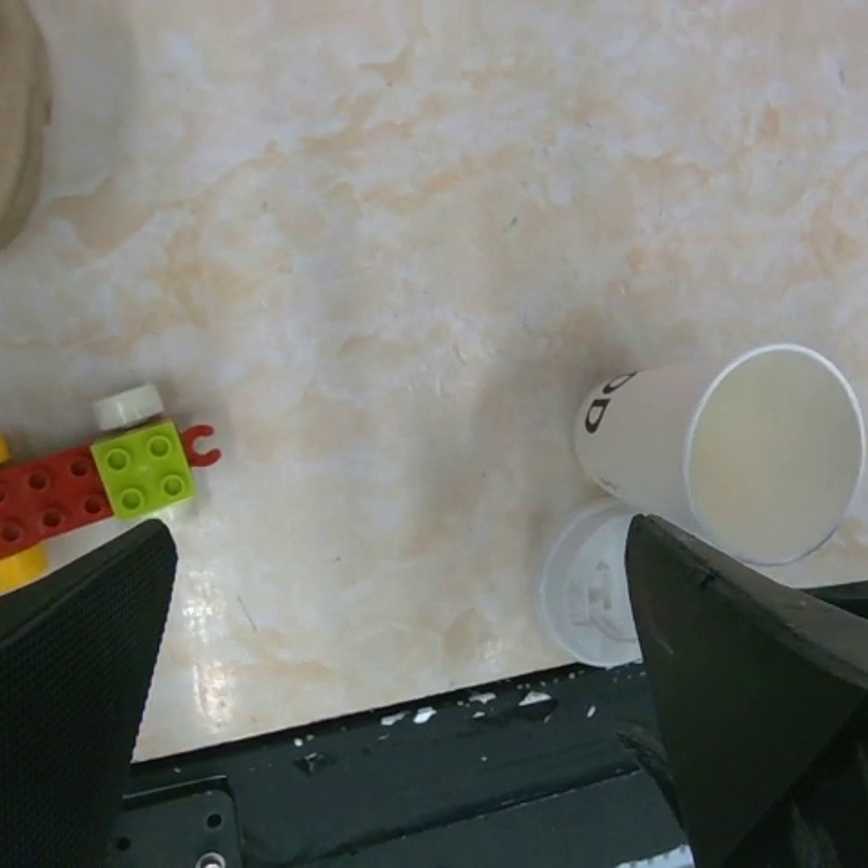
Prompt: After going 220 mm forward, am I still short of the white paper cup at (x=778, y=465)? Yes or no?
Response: no

